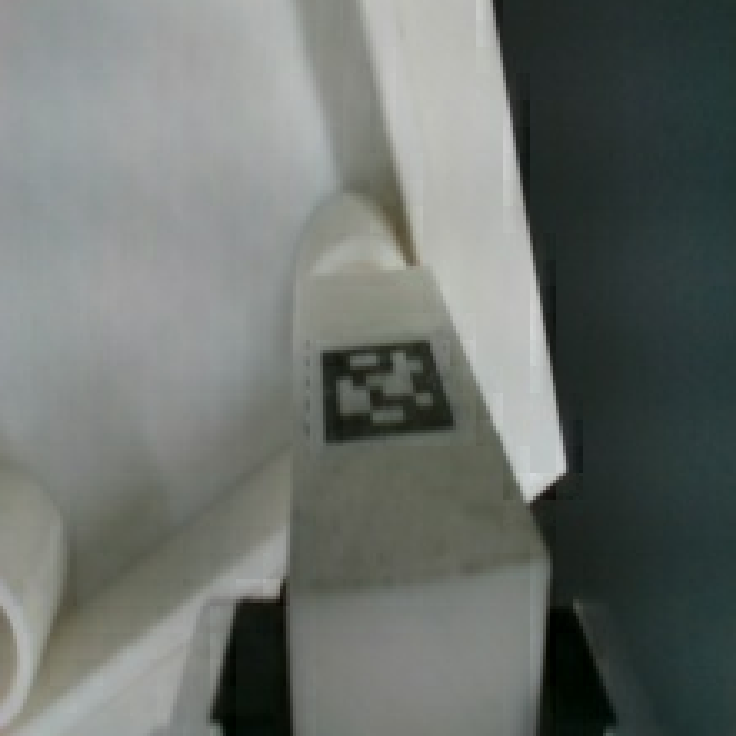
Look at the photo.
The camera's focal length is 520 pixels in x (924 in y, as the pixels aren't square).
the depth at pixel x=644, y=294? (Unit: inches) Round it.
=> around 7 in
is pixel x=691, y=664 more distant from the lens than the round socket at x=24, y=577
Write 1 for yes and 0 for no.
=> 1
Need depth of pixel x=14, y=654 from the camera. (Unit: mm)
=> around 152 mm
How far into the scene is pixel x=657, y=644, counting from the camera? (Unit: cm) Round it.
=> around 21 cm
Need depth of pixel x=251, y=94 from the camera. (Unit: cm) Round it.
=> around 15 cm
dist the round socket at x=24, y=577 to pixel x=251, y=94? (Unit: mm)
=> around 101 mm
